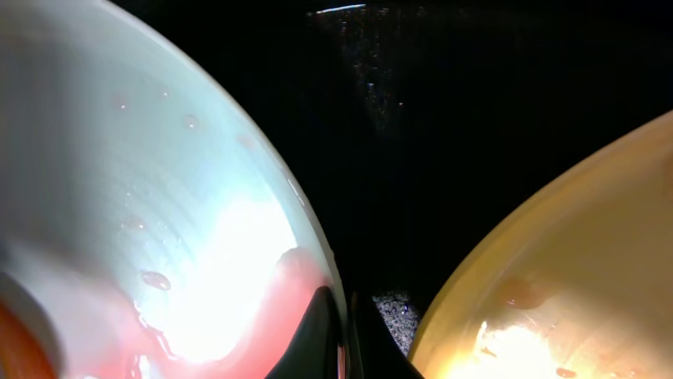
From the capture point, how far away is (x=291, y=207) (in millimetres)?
101

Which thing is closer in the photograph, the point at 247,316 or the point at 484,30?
the point at 484,30

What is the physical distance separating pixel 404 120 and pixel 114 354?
13.3 centimetres

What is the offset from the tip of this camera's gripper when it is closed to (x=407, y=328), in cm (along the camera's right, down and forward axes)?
(2.2, 0.7, 0.6)

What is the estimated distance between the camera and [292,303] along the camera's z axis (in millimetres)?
105

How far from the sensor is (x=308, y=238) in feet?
0.328

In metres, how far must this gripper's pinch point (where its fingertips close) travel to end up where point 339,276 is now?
0.010

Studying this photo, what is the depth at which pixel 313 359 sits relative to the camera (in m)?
0.060

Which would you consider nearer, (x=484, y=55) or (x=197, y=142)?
(x=484, y=55)

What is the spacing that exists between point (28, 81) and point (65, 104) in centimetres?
1.4

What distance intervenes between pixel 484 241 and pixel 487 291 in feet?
0.040

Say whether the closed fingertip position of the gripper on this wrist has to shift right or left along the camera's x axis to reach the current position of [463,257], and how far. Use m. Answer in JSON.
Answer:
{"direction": "right", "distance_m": 0.035}

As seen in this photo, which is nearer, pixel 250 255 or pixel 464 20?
pixel 464 20

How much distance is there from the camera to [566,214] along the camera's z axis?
7.3cm

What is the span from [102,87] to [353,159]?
86 millimetres

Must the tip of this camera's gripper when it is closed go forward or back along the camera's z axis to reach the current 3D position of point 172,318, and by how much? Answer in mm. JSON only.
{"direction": "forward", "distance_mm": 27}

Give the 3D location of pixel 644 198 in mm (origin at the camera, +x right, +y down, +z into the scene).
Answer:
(63, 2, 68)

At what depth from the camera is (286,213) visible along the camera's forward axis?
0.102m

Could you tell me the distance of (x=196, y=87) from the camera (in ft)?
0.338

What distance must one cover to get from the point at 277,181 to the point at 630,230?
85 mm

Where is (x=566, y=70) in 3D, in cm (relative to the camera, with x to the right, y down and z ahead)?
(5.3, -2.7, 7.7)

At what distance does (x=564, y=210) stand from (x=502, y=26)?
0.044 metres

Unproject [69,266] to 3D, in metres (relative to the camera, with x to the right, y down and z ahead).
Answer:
(-0.102, 0.030, 0.130)

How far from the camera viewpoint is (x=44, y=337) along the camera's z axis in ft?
0.426

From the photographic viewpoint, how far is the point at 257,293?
4.31 inches
